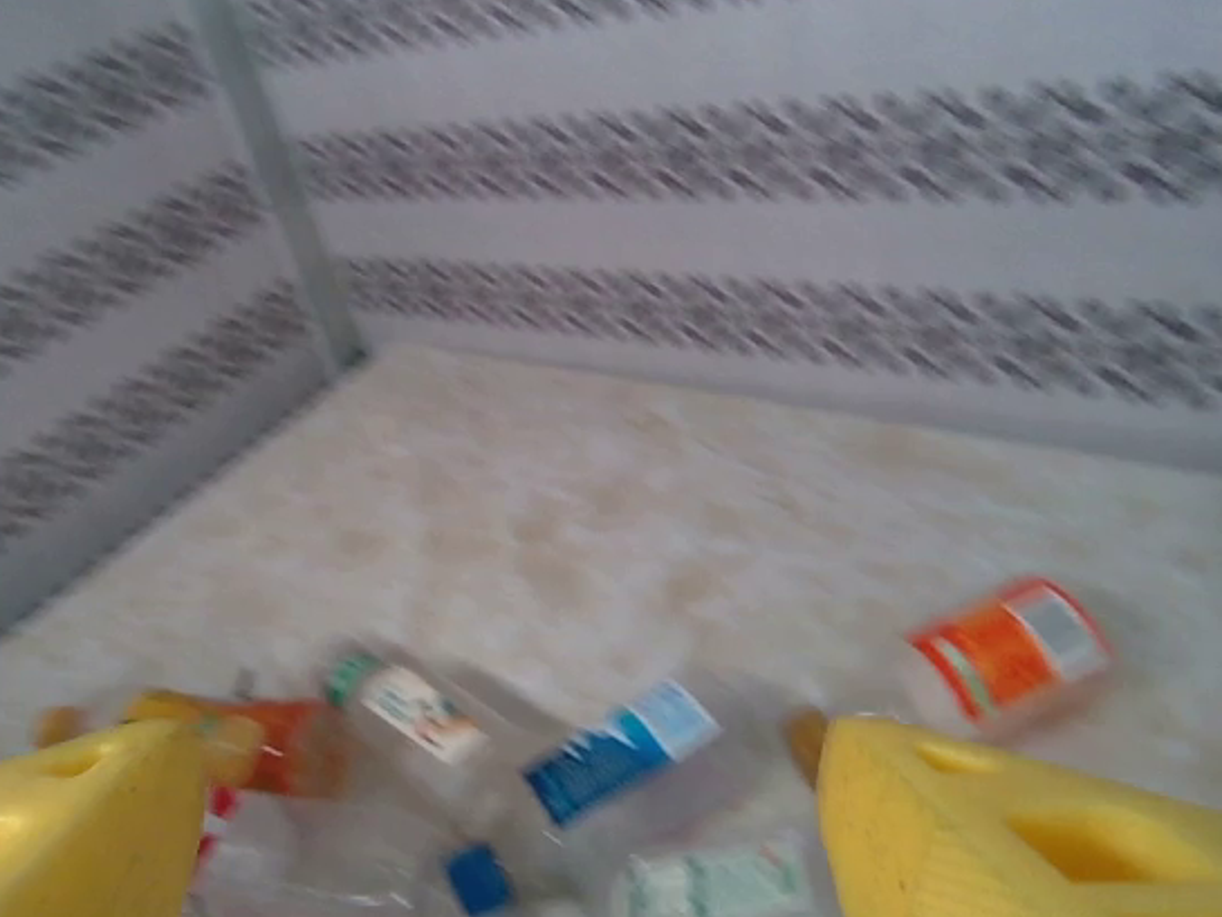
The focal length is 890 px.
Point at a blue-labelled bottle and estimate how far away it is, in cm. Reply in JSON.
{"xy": [619, 752], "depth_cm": 41.7}
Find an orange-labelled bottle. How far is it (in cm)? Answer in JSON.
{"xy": [1012, 655], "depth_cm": 40.6}
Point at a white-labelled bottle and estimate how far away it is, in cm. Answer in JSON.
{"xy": [415, 707], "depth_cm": 47.0}
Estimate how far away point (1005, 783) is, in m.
0.07
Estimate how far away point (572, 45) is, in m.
0.65
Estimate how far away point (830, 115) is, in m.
0.57
